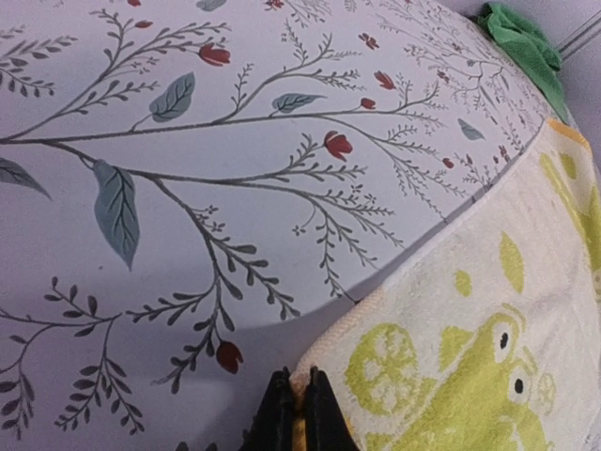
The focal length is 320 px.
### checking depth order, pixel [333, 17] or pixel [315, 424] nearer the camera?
pixel [315, 424]

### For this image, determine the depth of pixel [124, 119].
10.8 centimeters

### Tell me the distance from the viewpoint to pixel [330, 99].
15.6 centimeters

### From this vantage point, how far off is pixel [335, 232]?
12.8 centimeters

